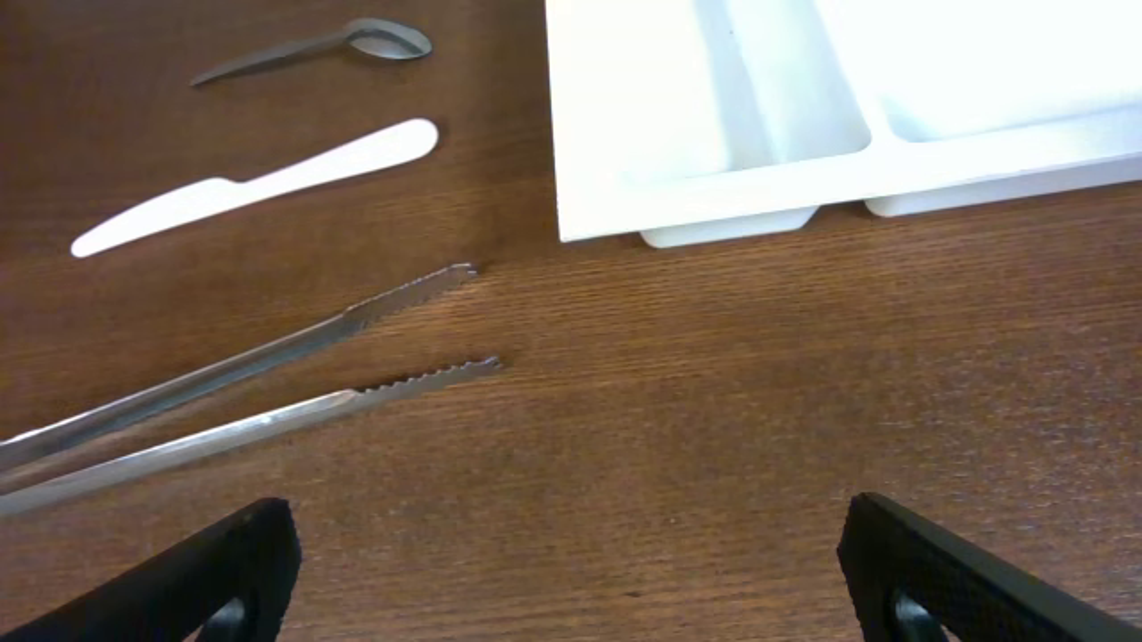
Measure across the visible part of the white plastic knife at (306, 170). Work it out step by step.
Actual span ≈ 17.4 cm
Opposite edges: (79, 237), (438, 132)
Apparent span = √((438 - 79)² + (237 - 132)²) = 374 px
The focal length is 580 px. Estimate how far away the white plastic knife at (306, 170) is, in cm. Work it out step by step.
Distance = focal length · actual span / apparent span = 580 · 17.4 / 374 = 27.0 cm
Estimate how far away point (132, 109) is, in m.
0.307
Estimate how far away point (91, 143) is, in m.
0.299
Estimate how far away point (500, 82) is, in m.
0.267
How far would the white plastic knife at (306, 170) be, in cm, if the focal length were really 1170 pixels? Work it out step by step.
Distance = focal length · actual span / apparent span = 1170 · 17.4 / 374 = 54.4 cm
